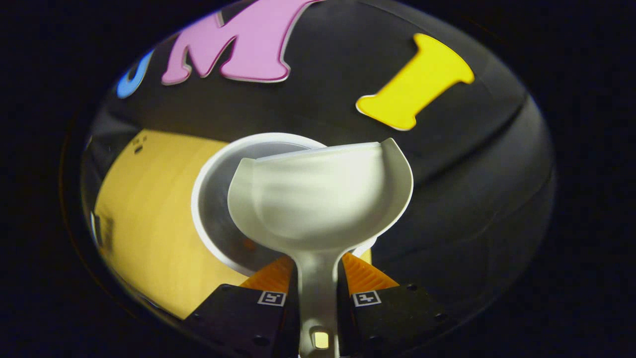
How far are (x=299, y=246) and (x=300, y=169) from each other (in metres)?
0.090

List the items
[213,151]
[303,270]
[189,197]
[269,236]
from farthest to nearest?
1. [213,151]
2. [189,197]
3. [269,236]
4. [303,270]

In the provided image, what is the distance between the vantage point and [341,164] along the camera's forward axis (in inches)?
6.70

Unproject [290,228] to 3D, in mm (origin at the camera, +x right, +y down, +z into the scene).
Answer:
(-29, 52, 152)

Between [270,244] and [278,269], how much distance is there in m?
0.030

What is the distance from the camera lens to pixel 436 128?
0.224m

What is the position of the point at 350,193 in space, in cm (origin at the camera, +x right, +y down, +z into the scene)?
(3.2, 1.2, 16.3)

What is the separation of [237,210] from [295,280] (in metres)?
0.095

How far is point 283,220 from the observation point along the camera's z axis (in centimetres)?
15.6

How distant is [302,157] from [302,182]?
30 mm

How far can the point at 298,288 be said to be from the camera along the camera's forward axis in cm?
7.9

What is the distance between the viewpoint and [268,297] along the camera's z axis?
61mm

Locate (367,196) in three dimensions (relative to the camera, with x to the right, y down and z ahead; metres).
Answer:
(0.051, 0.016, 0.161)

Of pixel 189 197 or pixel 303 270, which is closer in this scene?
pixel 303 270

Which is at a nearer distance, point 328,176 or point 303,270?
point 303,270

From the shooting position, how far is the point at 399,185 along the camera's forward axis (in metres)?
0.148

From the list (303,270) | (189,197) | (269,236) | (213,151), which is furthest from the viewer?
(213,151)

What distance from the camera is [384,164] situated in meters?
0.168

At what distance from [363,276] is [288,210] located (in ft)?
0.339

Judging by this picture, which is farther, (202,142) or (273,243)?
(202,142)

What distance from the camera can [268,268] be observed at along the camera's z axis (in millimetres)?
102

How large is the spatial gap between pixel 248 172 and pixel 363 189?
13.2cm

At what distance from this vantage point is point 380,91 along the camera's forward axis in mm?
181
